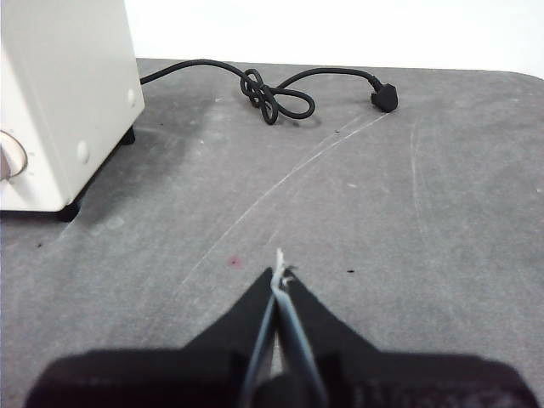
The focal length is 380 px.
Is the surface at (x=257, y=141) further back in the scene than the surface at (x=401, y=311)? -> Yes.
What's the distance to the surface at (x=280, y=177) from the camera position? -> 390 millimetres.
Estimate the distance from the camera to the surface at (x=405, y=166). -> 412 millimetres.
